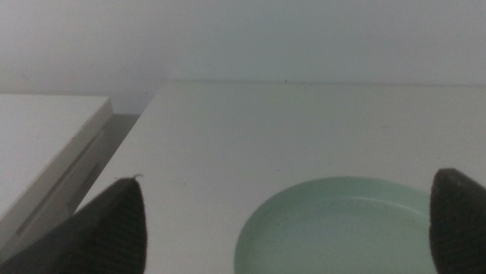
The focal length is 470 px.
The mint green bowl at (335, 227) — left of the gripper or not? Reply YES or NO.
NO.
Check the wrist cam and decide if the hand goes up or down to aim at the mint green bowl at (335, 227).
Down.
